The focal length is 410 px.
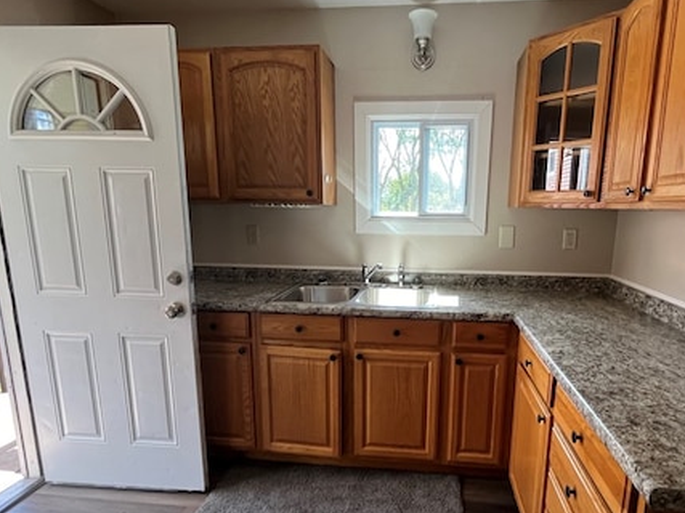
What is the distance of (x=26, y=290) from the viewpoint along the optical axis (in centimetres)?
203

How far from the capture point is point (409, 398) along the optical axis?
6.19ft

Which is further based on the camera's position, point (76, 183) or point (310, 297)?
point (310, 297)

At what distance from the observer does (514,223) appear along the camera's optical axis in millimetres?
2249

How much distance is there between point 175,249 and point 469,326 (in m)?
1.32

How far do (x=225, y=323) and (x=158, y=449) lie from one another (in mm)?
670

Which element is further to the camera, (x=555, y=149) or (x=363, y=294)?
(x=363, y=294)

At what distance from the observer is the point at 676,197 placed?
1.16m

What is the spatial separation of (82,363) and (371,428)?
138cm

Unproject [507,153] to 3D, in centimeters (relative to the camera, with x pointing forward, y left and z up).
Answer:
(222, -94, 57)

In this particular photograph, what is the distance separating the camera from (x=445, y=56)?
7.37ft

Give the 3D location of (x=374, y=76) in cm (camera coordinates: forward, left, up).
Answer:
(235, -20, 99)

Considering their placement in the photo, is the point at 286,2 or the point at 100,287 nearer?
the point at 100,287

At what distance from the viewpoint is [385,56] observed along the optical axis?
2.33 meters

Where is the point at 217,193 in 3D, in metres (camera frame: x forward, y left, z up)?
(2.29, 0.63, 0.32)

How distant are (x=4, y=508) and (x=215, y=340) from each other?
1139 millimetres

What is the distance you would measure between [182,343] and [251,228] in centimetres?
89

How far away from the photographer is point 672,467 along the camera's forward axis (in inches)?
25.8

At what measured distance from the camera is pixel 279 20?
2.44 metres

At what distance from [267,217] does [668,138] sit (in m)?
2.01

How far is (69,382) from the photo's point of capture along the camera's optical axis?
2054mm
